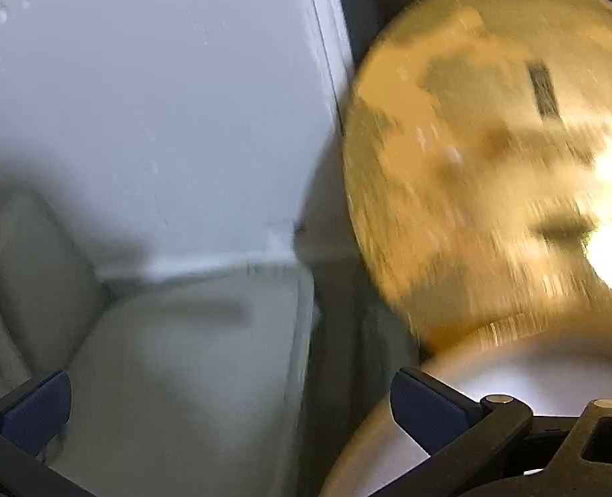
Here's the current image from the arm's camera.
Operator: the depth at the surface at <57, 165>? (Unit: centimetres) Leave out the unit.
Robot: 48.4
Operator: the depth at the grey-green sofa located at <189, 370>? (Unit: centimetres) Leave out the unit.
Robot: 42.4
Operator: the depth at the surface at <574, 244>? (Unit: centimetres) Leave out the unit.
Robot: 35.4
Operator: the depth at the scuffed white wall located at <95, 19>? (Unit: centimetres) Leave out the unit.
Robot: 37.1
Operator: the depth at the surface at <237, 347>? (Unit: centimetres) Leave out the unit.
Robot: 43.1
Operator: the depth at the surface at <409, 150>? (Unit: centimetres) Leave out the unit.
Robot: 37.9
